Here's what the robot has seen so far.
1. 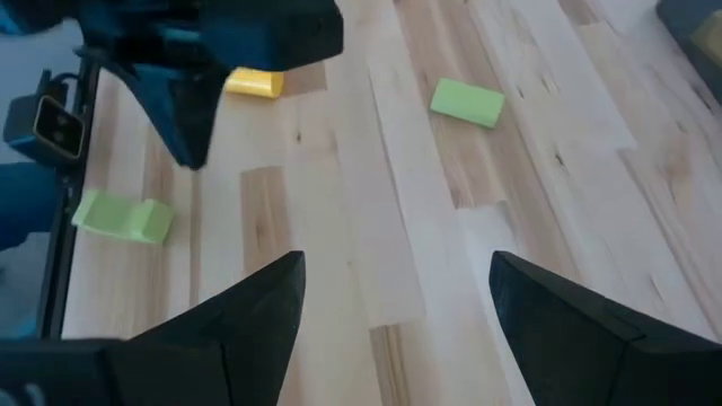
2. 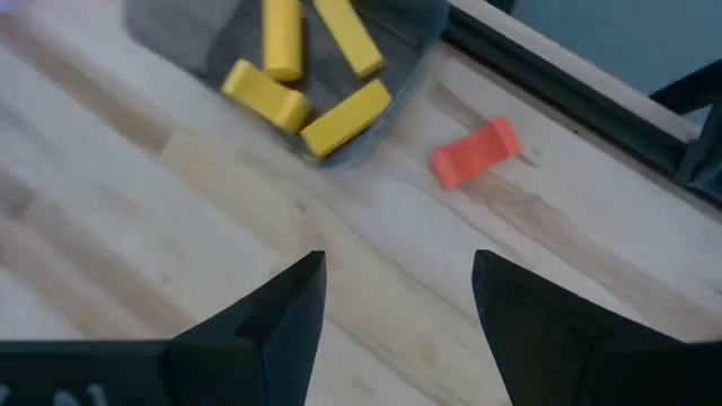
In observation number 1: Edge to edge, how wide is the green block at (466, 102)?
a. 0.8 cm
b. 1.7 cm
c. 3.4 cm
c

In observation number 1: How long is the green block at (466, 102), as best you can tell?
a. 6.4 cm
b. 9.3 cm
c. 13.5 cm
a

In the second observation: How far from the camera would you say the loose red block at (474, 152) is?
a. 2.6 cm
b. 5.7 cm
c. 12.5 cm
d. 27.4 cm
d

